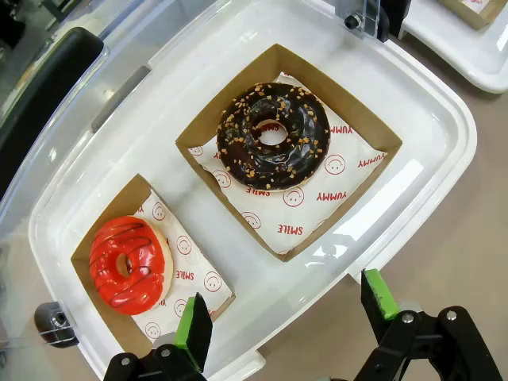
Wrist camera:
i need the depth for the red donut at pixel (128,245)

~23.8cm.

Not the length, the width: how wide is the chocolate donut at pixel (282,166)?

~9.2cm.

Quick one: depth of the chocolate donut at pixel (282,166)?

~21.7cm.

From this vantage point, how far off is the square brown cardboard tray at pixel (278,59)?

~24.2cm.

